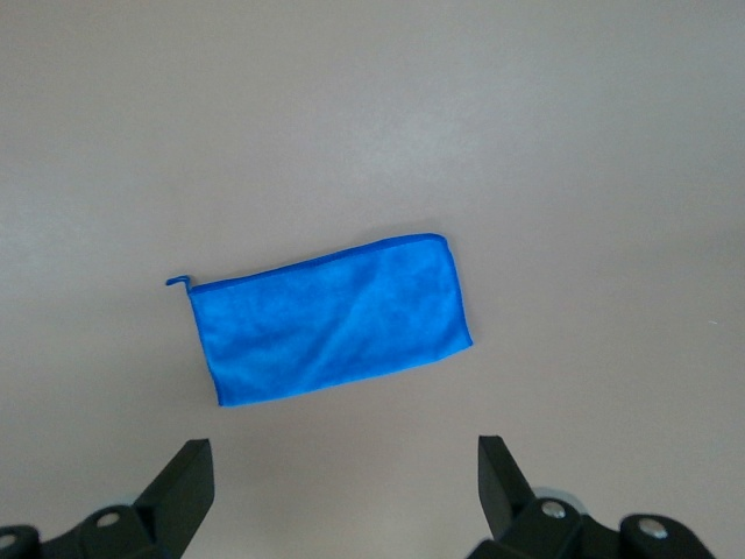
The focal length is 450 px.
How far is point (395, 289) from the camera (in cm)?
50.3
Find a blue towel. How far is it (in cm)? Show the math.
Position in the image: (374, 309)
Edges: (202, 342), (460, 295)
Span in the image = √((460 − 202)² + (342 − 295)²) = 262 px
True span ≈ 29.5 cm
Depth = focal length × true span ÷ span in the image = 450 × 29.5 ÷ 262 = 50.7 cm
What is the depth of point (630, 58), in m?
0.466
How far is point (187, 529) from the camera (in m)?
0.131
